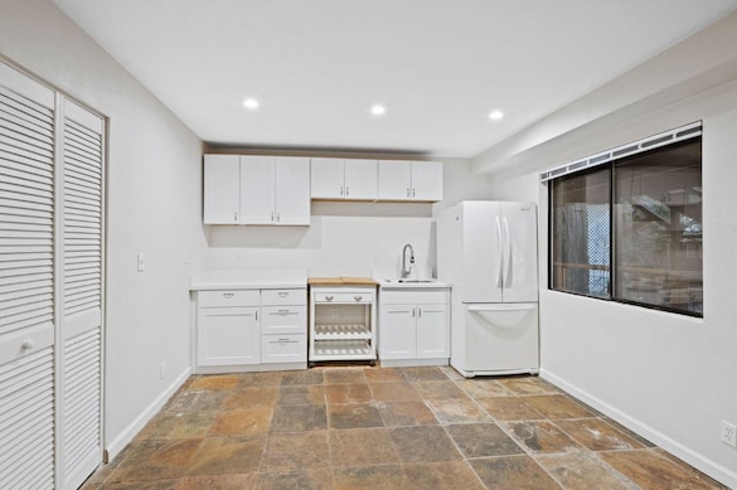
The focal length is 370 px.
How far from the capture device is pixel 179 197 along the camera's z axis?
10.5 feet

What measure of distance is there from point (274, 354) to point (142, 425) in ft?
4.41

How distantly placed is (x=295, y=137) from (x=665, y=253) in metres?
3.25

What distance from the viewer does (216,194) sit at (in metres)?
3.89

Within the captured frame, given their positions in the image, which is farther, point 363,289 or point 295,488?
point 363,289

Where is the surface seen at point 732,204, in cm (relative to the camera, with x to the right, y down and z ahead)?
(198, -22, 206)

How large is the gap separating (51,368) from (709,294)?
11.5ft

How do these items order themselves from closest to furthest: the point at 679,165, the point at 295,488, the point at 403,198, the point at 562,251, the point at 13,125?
the point at 13,125 < the point at 295,488 < the point at 679,165 < the point at 562,251 < the point at 403,198

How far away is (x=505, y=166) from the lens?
427cm

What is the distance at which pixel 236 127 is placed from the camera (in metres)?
3.44

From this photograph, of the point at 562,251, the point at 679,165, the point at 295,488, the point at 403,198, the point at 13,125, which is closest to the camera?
the point at 13,125

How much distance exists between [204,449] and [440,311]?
8.37 ft

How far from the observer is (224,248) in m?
4.23

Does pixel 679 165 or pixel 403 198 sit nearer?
pixel 679 165

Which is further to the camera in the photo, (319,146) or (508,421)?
(319,146)

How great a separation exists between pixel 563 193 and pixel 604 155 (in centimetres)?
67

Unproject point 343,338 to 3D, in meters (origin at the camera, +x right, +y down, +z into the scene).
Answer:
(-0.28, 1.02, 4.02)

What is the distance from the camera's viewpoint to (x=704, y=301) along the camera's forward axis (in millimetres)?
2214

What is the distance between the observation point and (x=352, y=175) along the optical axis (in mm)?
4140

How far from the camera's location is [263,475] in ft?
6.82

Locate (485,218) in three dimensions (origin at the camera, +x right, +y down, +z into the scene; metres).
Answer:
(1.16, -0.27, 3.69)

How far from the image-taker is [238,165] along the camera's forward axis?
3931 millimetres

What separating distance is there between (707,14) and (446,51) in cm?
122
